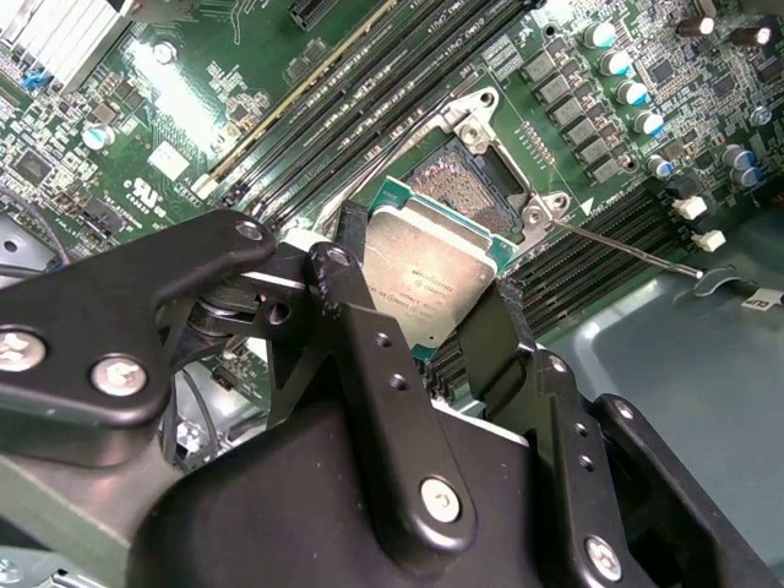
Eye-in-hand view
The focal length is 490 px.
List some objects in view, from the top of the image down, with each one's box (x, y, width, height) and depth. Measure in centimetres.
- green computer motherboard: [0, 0, 784, 337], 18.9 cm
- silver metal heatsink: [0, 0, 129, 92], 17.1 cm
- black memory slot: [257, 0, 233, 209], 18.8 cm
- black memory slot: [235, 0, 208, 190], 19.1 cm
- silver cylindrical capacitor: [583, 22, 34, 27], 17.4 cm
- silver cylindrical capacitor: [599, 50, 33, 26], 17.8 cm
- silver cylindrical capacitor: [616, 81, 34, 26], 18.3 cm
- silver cylindrical capacitor: [633, 111, 31, 25], 18.9 cm
- silver cylindrical capacitor: [82, 124, 34, 27], 18.9 cm
- silver cylindrical capacitor: [723, 145, 34, 27], 19.8 cm
- silver cylindrical capacitor: [648, 154, 27, 25], 19.9 cm
- silver cylindrical capacitor: [731, 167, 32, 20], 20.0 cm
- white plastic connector: [673, 196, 35, 25], 19.5 cm
- white plastic connector: [692, 230, 34, 22], 20.2 cm

